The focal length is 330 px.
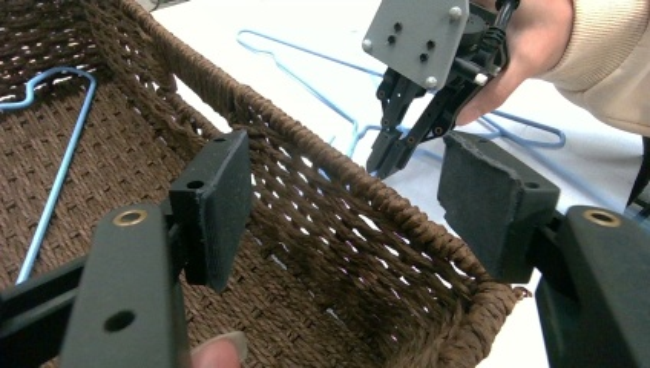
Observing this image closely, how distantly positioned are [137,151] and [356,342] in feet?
0.75

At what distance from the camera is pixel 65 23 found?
28.8 cm

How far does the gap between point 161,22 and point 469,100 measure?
1.366 ft

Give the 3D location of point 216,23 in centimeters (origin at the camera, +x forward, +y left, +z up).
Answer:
(43.1, 14.1, 20.9)

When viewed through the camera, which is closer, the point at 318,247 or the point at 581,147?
the point at 318,247

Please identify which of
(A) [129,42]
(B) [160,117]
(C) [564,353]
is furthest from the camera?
(B) [160,117]

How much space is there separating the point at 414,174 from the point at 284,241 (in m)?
0.15

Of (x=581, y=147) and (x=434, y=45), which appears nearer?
(x=434, y=45)

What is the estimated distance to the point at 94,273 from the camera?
58mm

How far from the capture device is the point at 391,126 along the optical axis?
260 mm

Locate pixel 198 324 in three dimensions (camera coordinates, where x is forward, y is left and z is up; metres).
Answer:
(0.197, 0.075, -0.083)

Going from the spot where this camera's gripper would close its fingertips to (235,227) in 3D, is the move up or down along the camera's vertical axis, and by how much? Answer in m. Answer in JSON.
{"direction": "down", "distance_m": 0.017}

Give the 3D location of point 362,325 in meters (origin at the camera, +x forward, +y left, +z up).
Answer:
(0.196, -0.022, -0.084)

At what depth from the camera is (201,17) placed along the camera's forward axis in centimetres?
45.8

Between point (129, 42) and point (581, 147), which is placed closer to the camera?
point (129, 42)

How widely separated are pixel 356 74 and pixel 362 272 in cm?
28.8

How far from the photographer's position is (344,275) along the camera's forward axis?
6.85 inches

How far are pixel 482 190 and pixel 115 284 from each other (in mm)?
88

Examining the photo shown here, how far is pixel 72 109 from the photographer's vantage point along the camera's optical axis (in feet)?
0.98

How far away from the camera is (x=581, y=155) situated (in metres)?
0.34

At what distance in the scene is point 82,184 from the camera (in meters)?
0.25

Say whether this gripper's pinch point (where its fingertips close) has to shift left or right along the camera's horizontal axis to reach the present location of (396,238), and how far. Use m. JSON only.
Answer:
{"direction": "right", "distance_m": 0.024}

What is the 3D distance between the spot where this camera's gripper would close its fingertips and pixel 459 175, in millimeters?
37

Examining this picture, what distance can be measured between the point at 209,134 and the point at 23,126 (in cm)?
18.9

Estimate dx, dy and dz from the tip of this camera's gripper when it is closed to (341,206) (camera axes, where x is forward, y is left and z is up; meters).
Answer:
(0.043, -0.003, -0.015)

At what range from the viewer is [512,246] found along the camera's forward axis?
8.2 cm

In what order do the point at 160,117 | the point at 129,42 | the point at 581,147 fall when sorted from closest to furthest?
the point at 129,42 < the point at 160,117 < the point at 581,147
